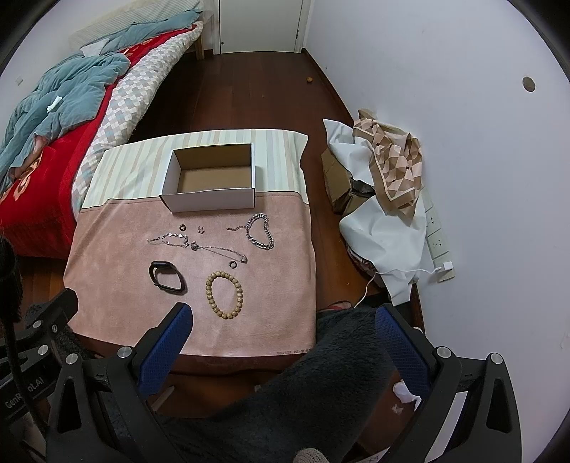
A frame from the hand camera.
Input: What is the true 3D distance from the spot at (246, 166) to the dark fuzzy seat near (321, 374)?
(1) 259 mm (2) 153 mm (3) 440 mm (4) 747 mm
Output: (3) 440 mm
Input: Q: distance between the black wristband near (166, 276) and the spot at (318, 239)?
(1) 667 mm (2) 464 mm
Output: (1) 667 mm
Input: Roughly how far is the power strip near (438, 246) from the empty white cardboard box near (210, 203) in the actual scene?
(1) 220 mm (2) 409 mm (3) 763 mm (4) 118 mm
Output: (3) 763 mm
